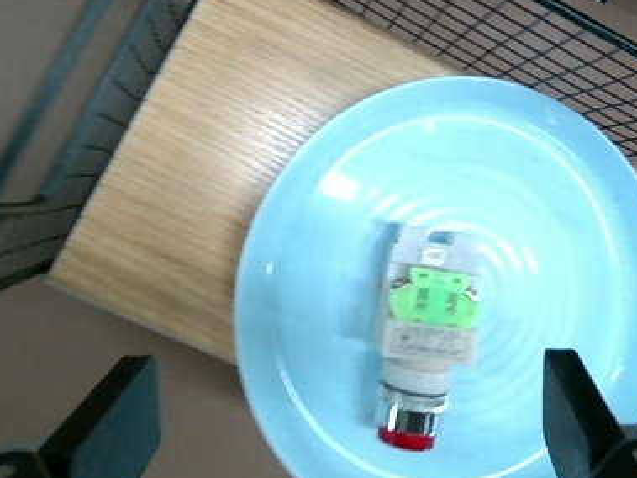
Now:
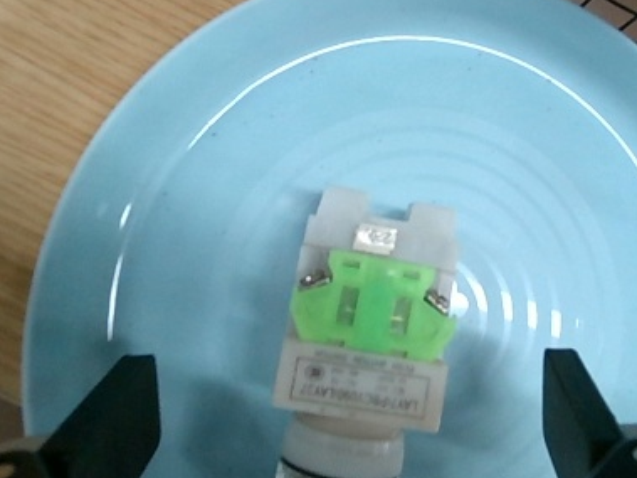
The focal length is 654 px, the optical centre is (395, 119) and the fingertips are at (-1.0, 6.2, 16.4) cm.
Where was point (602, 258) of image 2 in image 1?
[566, 256]
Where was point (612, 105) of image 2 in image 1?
[576, 159]
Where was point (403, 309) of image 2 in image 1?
[452, 299]
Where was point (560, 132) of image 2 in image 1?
[542, 176]
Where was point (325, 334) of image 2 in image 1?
[409, 315]
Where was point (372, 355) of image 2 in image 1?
[436, 327]
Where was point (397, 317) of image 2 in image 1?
[449, 304]
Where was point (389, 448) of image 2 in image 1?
[445, 376]
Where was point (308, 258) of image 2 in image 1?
[395, 270]
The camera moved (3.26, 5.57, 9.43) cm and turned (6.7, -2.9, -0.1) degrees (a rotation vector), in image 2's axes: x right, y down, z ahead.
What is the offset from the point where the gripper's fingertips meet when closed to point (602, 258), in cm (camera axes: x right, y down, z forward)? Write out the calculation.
In image 1: (566, 256)
Lens distortion: small
Without the rotation = (566, 256) rotated by (-6.7, 2.9, 0.1) degrees = (608, 341)
Shift in y = 341 - 258 = 83 px
Pixels from centre = 341 - 119 = 222 px
Depth = (focal length * move down - pixels from centre * move ahead) / shift = (654 * 5.57 - 222 * 9.43) / 83 = (3642.78 - 2093.46) / 83 = 1549.32 / 83 = 18.7 cm
Right of the camera = (x - centre x) * depth / focal length = (602 - 395) * 18.7 / 654 = 5.9 cm
Down from the camera = (y - centre y) * depth / focal length = (258 - 119) * 18.7 / 654 = 4.0 cm
From the fingertips = (right, down, depth) - fingertips = (5.9, 4.0, 18.7) - (-1.0, 6.2, 16.4) = (6.9, -2.2, 2.3) cm
Between the fingers? no
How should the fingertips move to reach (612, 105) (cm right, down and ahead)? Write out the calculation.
In image 1: (576, 159)
Lens distortion: small
Without the rotation = (576, 159) rotated by (-6.7, 2.9, 0.1) degrees = (615, 238)
Shift in y = 238 - 105 = 133 px
Pixels from centre = 238 - 119 = 119 px
Depth = (focal length * move down - pixels from centre * move ahead) / shift = (654 * 5.57 - 119 * 9.43) / 133 = (3642.78 - 1122.17) / 133 = 2520.61 / 133 = 19.0 cm
Right of the camera = (x - centre x) * depth / focal length = (612 - 395) * 19.0 / 654 = 6.3 cm
Down from the camera = (y - centre y) * depth / focal length = (105 - 119) * 19.0 / 654 = -0.4 cm
From the fingertips = (right, down, depth) - fingertips = (6.3, -0.4, 19.0) - (-1.0, 6.2, 16.4) = (7.3, -6.6, 2.6) cm
Between the fingers? no
